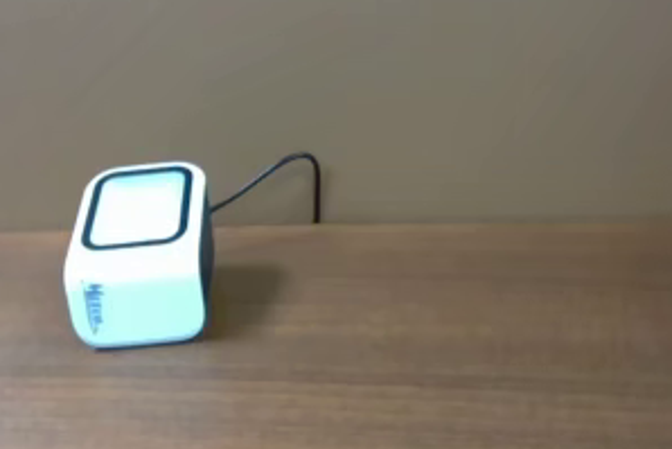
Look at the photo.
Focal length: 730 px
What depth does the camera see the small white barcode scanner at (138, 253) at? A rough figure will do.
0.47 meters.
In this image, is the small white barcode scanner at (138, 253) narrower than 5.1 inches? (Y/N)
Y.
